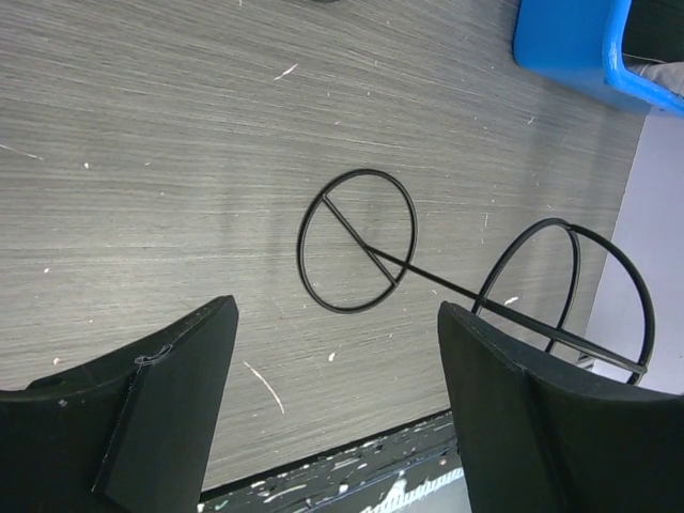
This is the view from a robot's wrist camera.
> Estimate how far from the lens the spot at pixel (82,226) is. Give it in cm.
27 centimeters.
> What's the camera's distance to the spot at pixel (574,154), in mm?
599 millimeters.
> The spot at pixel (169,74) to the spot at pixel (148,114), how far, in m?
0.03 meters.
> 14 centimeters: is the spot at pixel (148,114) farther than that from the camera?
Yes.
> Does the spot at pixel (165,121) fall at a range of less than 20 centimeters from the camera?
No.
